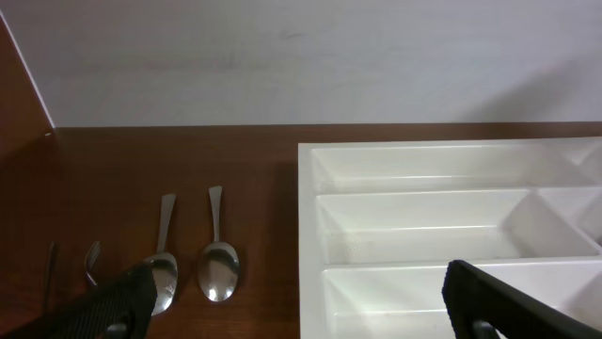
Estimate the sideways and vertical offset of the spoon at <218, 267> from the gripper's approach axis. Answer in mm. Go 81 millimeters left and 144 millimeters down.
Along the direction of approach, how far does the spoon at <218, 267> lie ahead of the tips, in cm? Still 15.4 centimeters.
